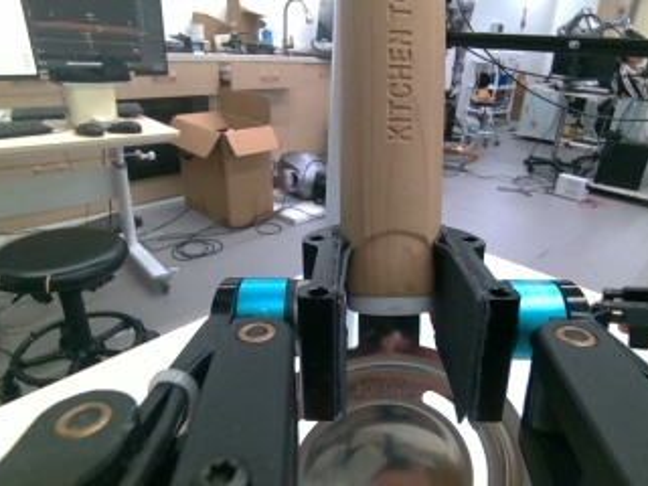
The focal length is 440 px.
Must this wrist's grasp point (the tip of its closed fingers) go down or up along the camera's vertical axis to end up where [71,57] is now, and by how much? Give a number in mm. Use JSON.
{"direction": "up", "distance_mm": 675}

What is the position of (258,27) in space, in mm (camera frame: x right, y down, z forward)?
(-463, -1532, 3123)

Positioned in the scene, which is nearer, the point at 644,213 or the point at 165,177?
the point at 165,177

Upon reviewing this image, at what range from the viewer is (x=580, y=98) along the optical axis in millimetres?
4179

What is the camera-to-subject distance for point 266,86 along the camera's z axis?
2.876 m

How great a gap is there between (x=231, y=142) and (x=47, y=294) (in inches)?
50.85

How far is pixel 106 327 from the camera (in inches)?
57.80

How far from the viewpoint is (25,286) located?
1.035 meters

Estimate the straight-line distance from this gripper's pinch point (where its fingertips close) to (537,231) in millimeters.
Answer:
2805

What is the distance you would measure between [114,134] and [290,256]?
0.945 meters

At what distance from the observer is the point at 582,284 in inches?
79.30

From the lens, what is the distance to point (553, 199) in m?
3.209

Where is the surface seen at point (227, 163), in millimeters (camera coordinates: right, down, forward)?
(-485, -406, 2252)

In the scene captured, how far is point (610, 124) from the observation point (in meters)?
3.410

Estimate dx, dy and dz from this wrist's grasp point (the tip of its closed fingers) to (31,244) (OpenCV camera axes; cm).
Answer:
(-77.4, -0.4, 105.6)

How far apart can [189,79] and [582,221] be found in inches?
104.14

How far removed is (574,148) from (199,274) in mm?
4152

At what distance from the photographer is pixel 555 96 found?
177.00 inches

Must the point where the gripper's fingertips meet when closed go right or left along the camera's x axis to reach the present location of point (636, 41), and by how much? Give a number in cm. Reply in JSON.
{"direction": "right", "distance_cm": 70.6}

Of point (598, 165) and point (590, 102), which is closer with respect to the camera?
point (598, 165)

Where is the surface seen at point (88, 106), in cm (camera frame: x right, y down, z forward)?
(-80.9, -47.0, 153.7)

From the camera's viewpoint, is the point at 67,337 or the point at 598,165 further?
the point at 598,165

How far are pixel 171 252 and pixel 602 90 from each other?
3741 millimetres

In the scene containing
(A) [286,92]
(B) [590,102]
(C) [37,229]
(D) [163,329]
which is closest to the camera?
(D) [163,329]

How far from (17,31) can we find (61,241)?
80.2 centimetres

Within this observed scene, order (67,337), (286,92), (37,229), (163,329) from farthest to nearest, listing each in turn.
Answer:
(286,92)
(37,229)
(163,329)
(67,337)

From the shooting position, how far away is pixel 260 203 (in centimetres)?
247.3
